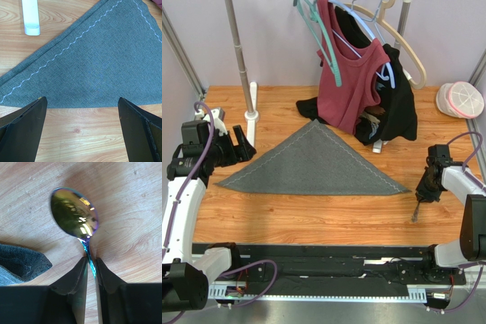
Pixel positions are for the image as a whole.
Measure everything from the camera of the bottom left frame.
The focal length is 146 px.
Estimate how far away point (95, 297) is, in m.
0.189
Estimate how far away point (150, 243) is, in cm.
13.5
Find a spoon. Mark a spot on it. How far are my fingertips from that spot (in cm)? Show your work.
Where the fingertips would meet: at (91, 259), depth ≈ 14.9 cm
Spoon: at (74, 212), depth ≈ 11.3 cm
Ahead = object depth - fingertip depth = 11.3 - 14.9 = -3.6 cm
Right of the fingertips ≈ -1.3 cm
Down from the fingertips ≈ -4.0 cm
Distance = √(ahead² + right² + down²) = √((-3.6)² + (-1.3)² + (-4.0)²) = 5.5 cm
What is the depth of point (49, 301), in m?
0.032
